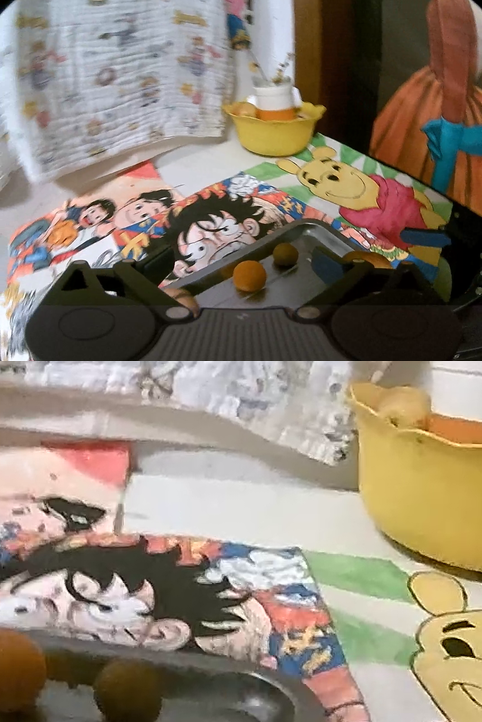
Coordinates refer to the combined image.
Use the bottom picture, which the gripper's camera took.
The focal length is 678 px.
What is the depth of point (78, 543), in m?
0.432
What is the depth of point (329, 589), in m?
0.406
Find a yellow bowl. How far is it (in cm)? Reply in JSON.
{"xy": [468, 510], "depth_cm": 40.3}
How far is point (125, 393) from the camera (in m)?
0.527
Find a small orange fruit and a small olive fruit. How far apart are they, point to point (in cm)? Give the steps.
Small orange fruit: at (6, 669), depth ≈ 26.1 cm
Small olive fruit: at (127, 696), depth ≈ 26.3 cm
Difference in the image plane ≈ 4.9 cm
Depth difference = 26.3 − 26.1 = 0.2 cm
Distance = √(difference in the image plane² + depth difference²) = √(4.9² + 0.2²) = 4.9 cm
